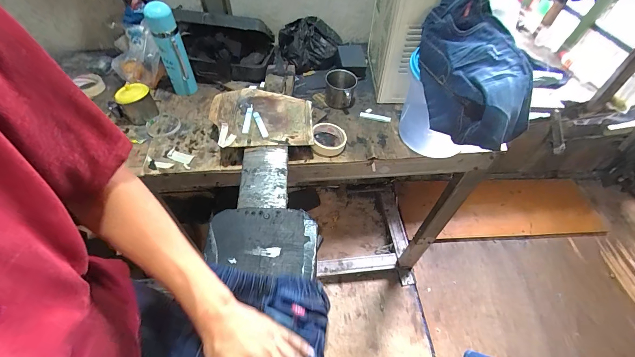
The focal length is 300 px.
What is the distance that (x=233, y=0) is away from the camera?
0.923m

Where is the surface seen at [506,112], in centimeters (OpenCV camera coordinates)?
(33.8, -11.8, 53.8)

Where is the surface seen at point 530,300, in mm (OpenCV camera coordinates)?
(962, 548, 1354)

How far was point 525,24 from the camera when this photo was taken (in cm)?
189.3

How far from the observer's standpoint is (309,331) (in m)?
0.452

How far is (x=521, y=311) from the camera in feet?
4.439

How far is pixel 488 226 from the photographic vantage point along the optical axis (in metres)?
1.538

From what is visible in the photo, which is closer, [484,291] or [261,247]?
[261,247]

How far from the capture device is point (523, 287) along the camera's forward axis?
1.374 meters

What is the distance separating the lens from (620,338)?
127.7cm

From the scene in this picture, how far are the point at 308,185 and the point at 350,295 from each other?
561 mm

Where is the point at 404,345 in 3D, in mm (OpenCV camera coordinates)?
(362, 691, 1242)

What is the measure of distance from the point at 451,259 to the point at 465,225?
213 millimetres

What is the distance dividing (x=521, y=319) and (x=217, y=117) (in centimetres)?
152.1

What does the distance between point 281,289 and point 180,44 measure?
65.9 cm

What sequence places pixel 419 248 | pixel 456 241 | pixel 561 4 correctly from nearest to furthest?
pixel 419 248
pixel 456 241
pixel 561 4

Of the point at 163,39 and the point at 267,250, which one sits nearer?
the point at 267,250

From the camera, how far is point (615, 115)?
151.8cm

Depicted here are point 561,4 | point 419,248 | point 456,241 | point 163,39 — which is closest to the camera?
point 163,39

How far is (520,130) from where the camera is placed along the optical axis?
1.935 feet

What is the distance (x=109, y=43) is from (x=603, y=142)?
7.633ft

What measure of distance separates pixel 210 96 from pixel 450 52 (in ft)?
2.008
